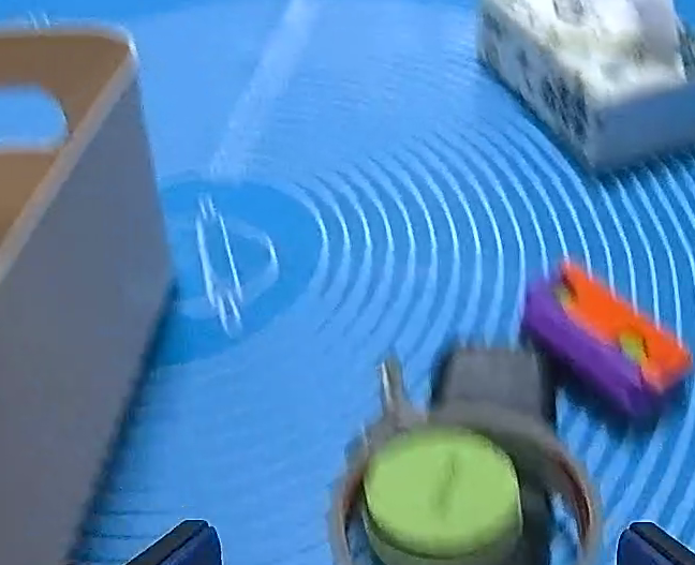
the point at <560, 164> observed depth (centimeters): 40.6
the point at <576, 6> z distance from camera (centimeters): 41.2
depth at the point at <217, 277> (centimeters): 36.7
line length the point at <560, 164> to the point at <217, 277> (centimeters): 18.4
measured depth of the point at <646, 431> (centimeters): 28.7
